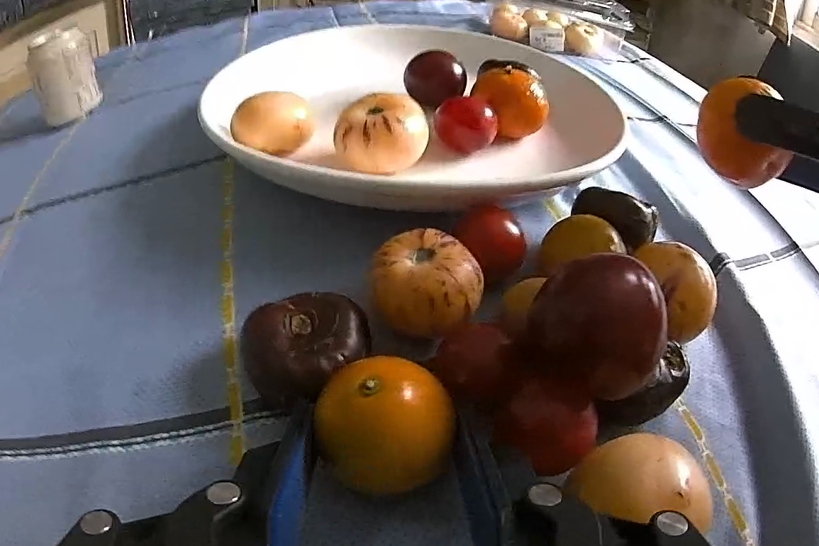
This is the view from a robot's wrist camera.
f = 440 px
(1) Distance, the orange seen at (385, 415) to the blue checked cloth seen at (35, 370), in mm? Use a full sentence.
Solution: The straight-line distance between the orange seen at (385, 415) and the blue checked cloth seen at (35, 370) is 154 mm.
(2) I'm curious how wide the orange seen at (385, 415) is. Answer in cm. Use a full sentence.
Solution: Measured across, the orange seen at (385, 415) comes to 3.6 cm.
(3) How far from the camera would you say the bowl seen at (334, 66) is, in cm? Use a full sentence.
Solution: Seen from the camera, the bowl seen at (334, 66) lies at a depth of 29.9 cm.
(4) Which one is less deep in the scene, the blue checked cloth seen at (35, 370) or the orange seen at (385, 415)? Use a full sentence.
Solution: Checking the blue checked cloth seen at (35, 370) against the orange seen at (385, 415), the one with less depth is the orange.
